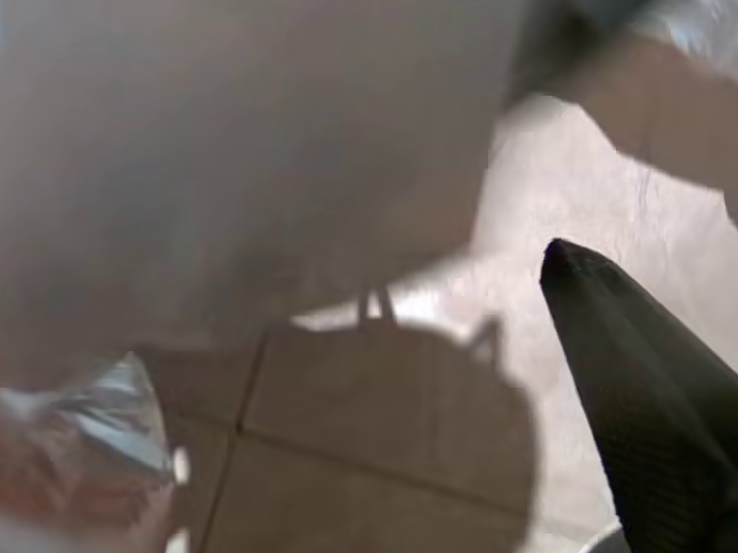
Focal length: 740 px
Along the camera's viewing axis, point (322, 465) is 32 centimeters out.
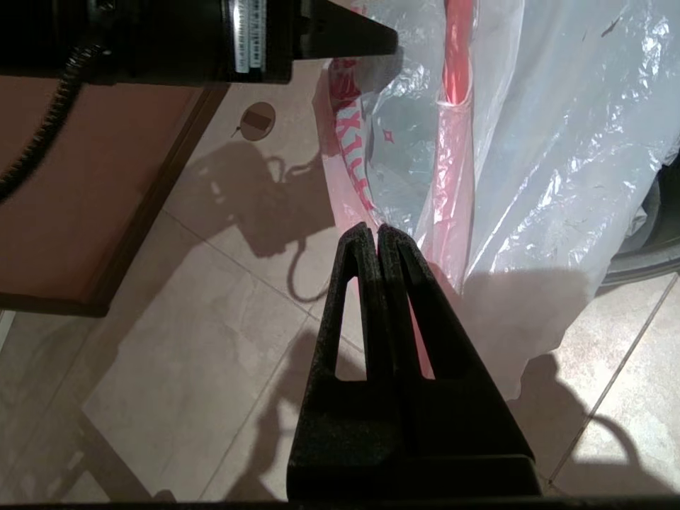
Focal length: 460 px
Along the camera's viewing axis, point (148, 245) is 68 centimeters out.
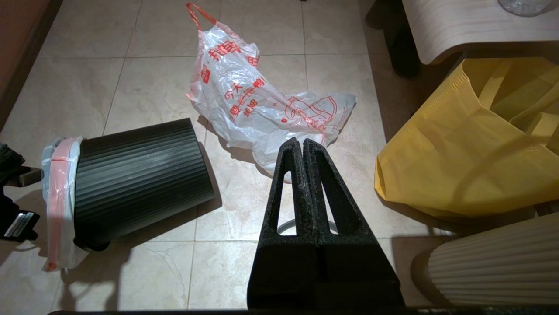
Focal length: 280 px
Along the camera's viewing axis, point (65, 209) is 50 centimeters out.
